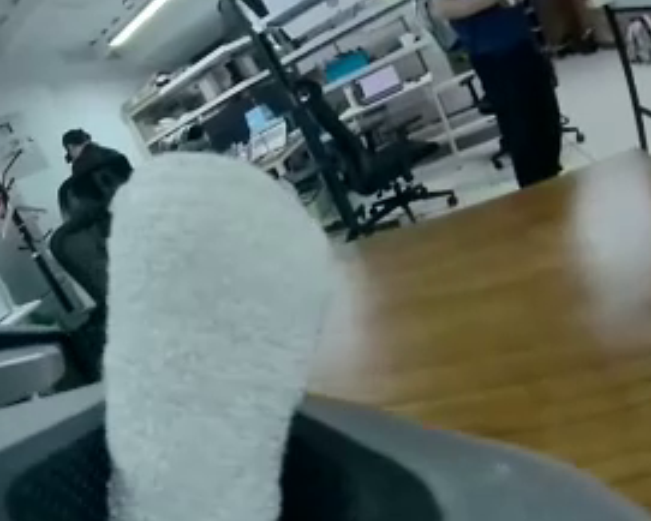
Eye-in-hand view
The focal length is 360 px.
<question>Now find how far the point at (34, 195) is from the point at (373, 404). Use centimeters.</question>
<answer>310.8</answer>
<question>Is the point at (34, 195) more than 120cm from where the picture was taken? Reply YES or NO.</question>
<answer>YES</answer>
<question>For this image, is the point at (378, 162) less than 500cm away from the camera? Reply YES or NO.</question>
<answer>YES</answer>
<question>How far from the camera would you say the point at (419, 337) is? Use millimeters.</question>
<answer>468</answer>
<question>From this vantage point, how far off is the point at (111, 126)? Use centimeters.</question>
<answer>322.3</answer>
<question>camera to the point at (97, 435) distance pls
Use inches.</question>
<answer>3.0</answer>
